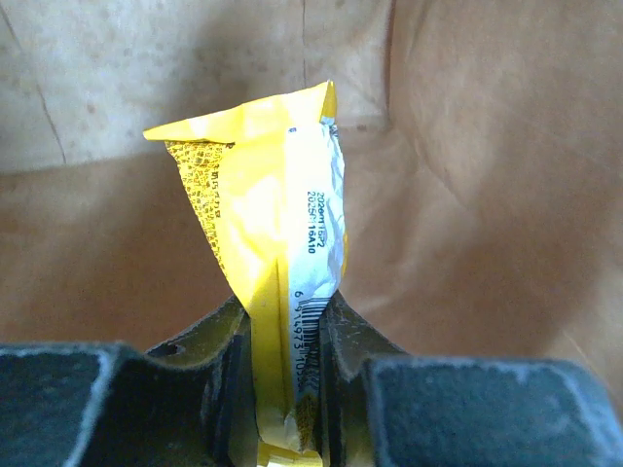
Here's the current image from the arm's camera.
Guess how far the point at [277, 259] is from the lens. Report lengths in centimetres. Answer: Roughly 9.9cm.
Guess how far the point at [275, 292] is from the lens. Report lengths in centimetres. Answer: Roughly 9.9cm.
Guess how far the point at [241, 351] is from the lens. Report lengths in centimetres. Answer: Roughly 7.5cm.
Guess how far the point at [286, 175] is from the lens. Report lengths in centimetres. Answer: Roughly 9.9cm.
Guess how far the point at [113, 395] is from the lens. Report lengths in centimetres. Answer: Roughly 3.2cm.
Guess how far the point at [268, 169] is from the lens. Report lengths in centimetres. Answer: Roughly 9.9cm.
